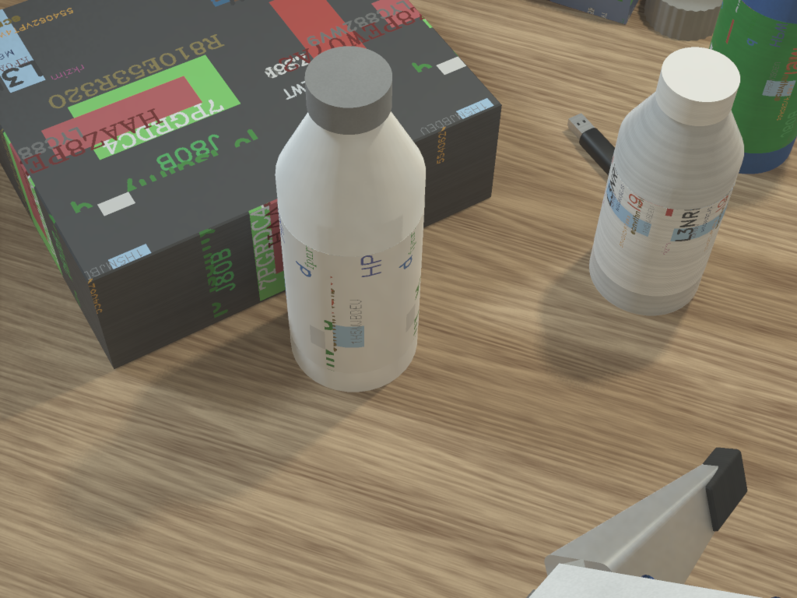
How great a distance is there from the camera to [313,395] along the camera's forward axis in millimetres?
541

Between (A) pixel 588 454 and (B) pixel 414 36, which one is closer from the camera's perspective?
(A) pixel 588 454

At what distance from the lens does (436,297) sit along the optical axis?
572mm

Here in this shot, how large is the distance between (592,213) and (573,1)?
14.6 cm

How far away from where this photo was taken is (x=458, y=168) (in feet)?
1.887

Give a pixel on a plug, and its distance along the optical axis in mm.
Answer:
[592, 141], 618 mm

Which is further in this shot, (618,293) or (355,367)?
(618,293)

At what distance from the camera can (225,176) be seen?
0.528 meters

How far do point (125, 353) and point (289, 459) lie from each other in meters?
0.086

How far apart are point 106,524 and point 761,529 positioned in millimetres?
263

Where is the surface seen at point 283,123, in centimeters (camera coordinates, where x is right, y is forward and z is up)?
(-5.0, 54.7, 7.6)

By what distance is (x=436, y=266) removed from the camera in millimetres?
583

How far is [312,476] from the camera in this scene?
518 mm

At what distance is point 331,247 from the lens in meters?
0.463

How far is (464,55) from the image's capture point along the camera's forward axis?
0.666m

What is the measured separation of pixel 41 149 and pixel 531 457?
245 mm

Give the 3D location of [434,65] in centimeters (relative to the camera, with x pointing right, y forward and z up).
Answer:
(1.6, 57.0, 10.6)

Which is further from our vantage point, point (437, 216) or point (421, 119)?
point (437, 216)
